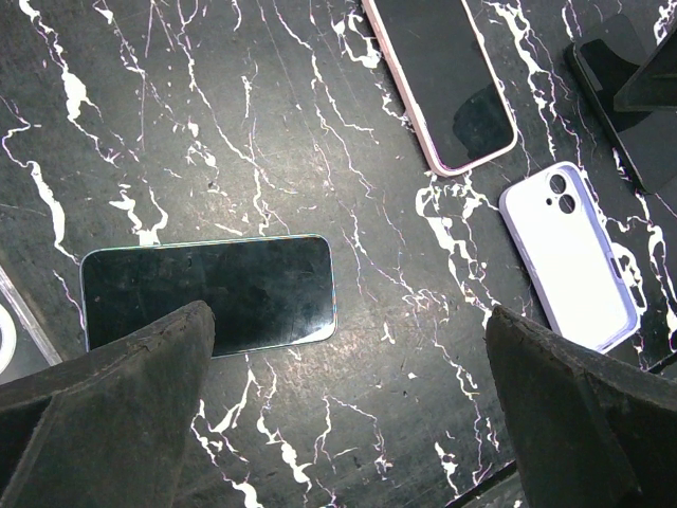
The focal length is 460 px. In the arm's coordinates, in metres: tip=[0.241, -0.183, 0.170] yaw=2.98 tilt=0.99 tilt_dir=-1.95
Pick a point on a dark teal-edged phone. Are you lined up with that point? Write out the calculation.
Dark teal-edged phone: at (208, 290)
Going straight down, the gripper lands at: (278, 303)
Offset right in the picture ≈ -0.042 m
Offset up in the picture ≈ 0.008 m
Picture right, in the arm's axes = (cos(yaw), sin(yaw)) = (cos(2.98), sin(2.98)) = (-0.987, 0.161)
Picture up, in the arm's axes = (-sin(yaw), cos(yaw)) = (-0.161, -0.987)
Move = offset right * picture right + offset up * picture up = -0.042 * (-0.987, 0.161) + 0.008 * (-0.161, -0.987) = (0.040, -0.015) m
Goal = tip + move = (0.241, -0.183) + (0.040, -0.015) = (0.281, -0.198) m
Distance to move = sqrt(0.040^2 + (-0.015)^2) = 0.043 m
Lined up (within 0.02 m)? 0.043 >= 0.02, so no
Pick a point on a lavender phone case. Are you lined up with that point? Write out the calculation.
Lavender phone case: at (569, 254)
Going straight down, the gripper lands at: (278, 303)
Offset right in the picture ≈ 0.230 m
Offset up in the picture ≈ 0.037 m
Picture right, in the arm's axes = (cos(yaw), sin(yaw)) = (cos(2.98), sin(2.98)) = (-0.987, 0.161)
Picture up, in the arm's axes = (-sin(yaw), cos(yaw)) = (-0.161, -0.987)
Move = offset right * picture right + offset up * picture up = 0.230 * (-0.987, 0.161) + 0.037 * (-0.161, -0.987) = (-0.233, 0.001) m
Goal = tip + move = (0.241, -0.183) + (-0.233, 0.001) = (0.008, -0.182) m
Distance to move = sqrt((-0.233)^2 + 0.001^2) = 0.233 m
Lined up (within 0.02 m)? 0.233 >= 0.02, so no
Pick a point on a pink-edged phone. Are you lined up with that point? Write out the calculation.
Pink-edged phone: at (441, 80)
Going straight down, the gripper lands at: (278, 303)
Offset right in the picture ≈ 0.112 m
Offset up in the picture ≈ 0.158 m
Picture right, in the arm's axes = (cos(yaw), sin(yaw)) = (cos(2.98), sin(2.98)) = (-0.987, 0.161)
Picture up, in the arm's axes = (-sin(yaw), cos(yaw)) = (-0.161, -0.987)
Move = offset right * picture right + offset up * picture up = 0.112 * (-0.987, 0.161) + 0.158 * (-0.161, -0.987) = (-0.136, -0.138) m
Goal = tip + move = (0.241, -0.183) + (-0.136, -0.138) = (0.105, -0.321) m
Distance to move = sqrt((-0.136)^2 + (-0.138)^2) = 0.194 m
Lined up (within 0.02 m)? 0.194 >= 0.02, so no
